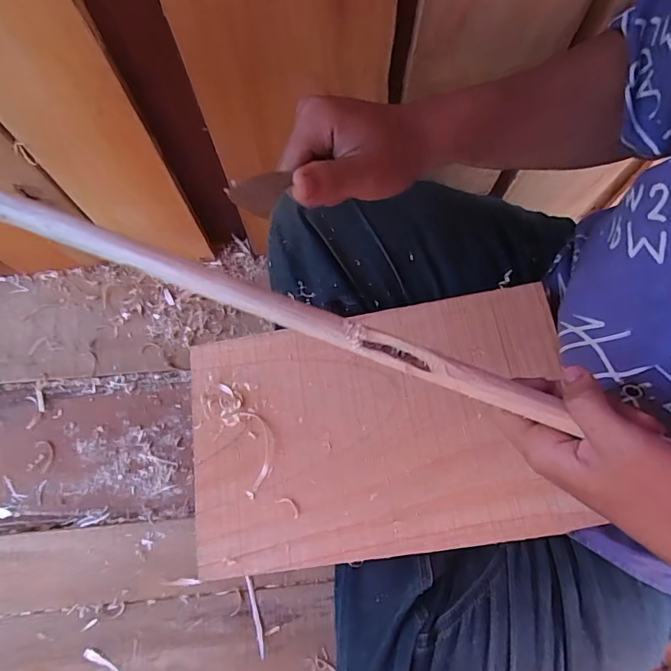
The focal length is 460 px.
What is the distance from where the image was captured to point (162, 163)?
0.461 m

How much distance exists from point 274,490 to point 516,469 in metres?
0.198

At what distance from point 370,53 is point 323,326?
9.72 inches

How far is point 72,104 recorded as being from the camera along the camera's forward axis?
38.3 centimetres

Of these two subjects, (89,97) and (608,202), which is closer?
(89,97)

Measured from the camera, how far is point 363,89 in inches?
15.34

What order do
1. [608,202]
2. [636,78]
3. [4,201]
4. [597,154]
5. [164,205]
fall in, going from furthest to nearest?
1. [608,202]
2. [164,205]
3. [597,154]
4. [636,78]
5. [4,201]

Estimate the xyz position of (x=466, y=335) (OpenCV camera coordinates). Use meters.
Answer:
(0.115, 0.001, 0.399)

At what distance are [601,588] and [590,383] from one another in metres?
0.216

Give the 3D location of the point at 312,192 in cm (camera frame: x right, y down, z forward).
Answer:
(-1.2, -7.6, 24.4)

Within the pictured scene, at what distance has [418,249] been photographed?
0.429 meters

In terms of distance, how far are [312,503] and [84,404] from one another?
0.375 metres

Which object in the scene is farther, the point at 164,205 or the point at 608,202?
the point at 608,202

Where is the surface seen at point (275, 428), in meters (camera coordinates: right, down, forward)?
(-0.052, 0.083, 0.403)

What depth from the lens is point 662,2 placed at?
0.946ft

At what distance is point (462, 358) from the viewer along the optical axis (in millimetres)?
396

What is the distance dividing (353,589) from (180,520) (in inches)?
10.41

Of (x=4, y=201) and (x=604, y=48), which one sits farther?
(x=604, y=48)

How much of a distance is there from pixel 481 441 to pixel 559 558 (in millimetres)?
110

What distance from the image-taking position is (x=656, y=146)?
12.82 inches

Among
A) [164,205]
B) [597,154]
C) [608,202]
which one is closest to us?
[597,154]

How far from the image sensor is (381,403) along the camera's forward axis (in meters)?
0.388

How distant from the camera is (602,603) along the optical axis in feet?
1.141
